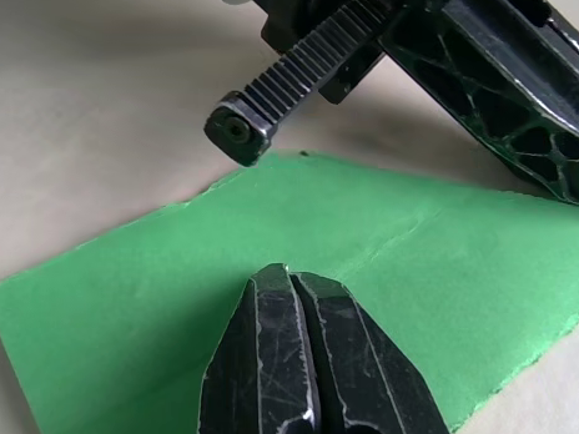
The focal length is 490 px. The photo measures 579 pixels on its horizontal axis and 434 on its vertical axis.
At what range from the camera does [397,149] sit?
13.7 centimetres

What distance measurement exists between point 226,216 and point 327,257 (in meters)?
0.03

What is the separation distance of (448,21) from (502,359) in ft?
0.24

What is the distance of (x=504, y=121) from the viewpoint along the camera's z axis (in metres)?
0.12

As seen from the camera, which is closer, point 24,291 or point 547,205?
point 24,291

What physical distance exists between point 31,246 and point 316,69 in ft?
0.24

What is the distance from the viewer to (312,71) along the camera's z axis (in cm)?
10.4

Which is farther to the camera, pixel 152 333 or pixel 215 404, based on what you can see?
pixel 152 333

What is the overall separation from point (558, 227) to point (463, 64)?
48 millimetres

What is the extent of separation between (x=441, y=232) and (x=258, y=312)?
0.06 meters

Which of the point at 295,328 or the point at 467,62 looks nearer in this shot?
the point at 295,328

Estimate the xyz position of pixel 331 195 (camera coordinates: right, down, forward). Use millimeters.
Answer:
(10, -5, 124)

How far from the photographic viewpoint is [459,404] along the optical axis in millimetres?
96

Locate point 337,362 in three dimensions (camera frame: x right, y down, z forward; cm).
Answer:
(0.6, 2.0, 6.6)

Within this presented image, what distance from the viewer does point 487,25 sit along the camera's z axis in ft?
0.37

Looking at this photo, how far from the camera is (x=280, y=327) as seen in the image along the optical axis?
0.234 feet

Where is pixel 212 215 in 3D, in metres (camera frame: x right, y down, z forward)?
(-0.018, 0.000, 0.116)

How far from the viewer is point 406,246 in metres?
0.12

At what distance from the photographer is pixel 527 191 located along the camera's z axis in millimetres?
132

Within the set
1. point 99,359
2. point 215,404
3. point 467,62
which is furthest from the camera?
point 467,62

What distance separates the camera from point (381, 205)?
0.12 metres

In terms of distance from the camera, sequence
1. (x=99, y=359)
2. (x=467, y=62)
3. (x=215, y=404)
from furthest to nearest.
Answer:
(x=467, y=62) → (x=99, y=359) → (x=215, y=404)
